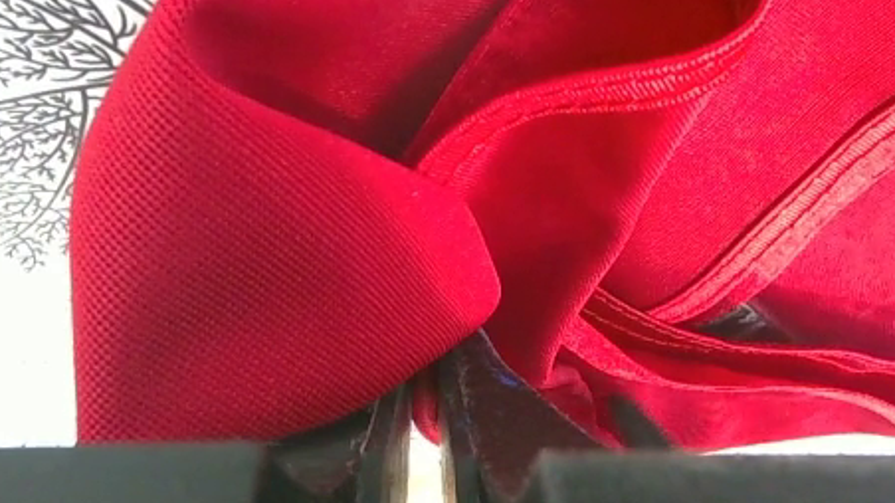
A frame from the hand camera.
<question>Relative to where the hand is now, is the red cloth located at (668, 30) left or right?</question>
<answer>right</answer>
